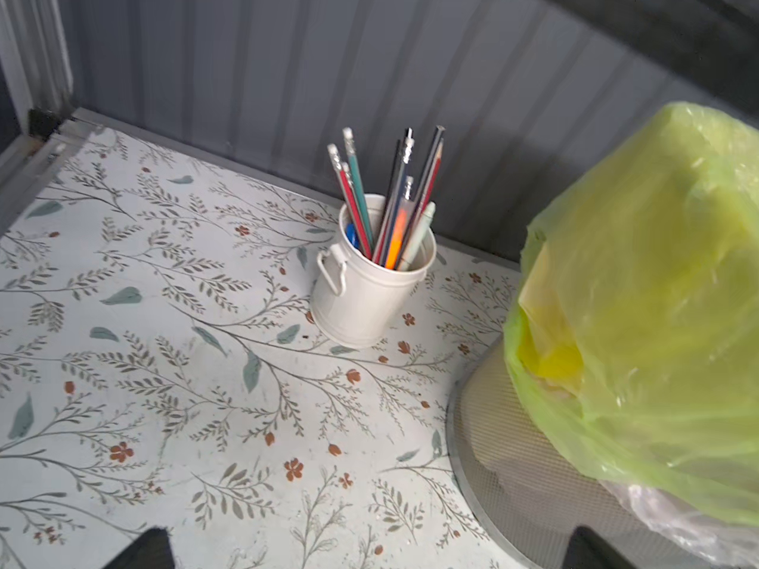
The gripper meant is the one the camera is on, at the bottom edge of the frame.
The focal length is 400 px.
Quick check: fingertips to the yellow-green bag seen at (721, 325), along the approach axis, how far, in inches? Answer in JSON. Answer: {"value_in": 3.3}
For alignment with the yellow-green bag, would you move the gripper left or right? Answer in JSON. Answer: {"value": "right"}
